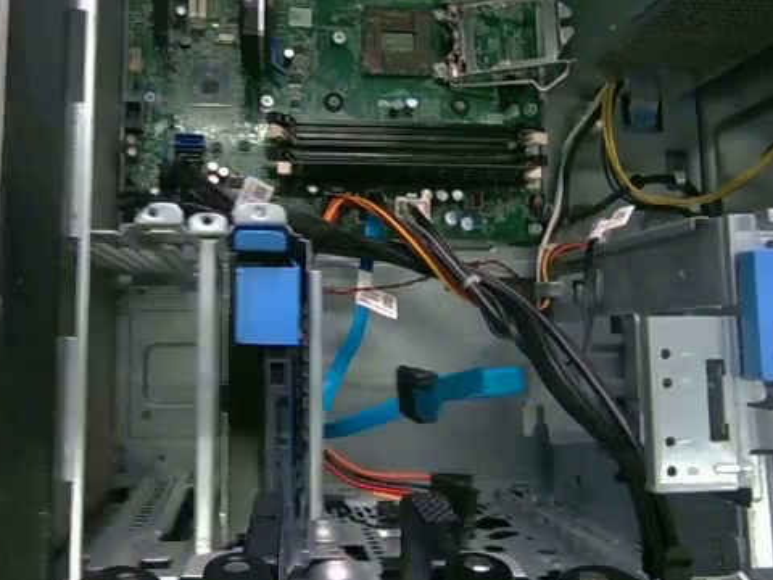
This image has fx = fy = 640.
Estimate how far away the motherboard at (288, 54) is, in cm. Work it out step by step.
True size ≈ 24.9 cm
Opposite edges: (128, 48), (566, 65)
Size in the image = sqrt((566 - 128)^2 + (65 - 48)^2) = 438 px
Distance = focal length * true size / size in the image = 640 * 24.9 / 438 = 36.4 cm
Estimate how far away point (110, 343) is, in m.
0.34
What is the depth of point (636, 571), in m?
0.24
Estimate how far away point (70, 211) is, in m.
0.20
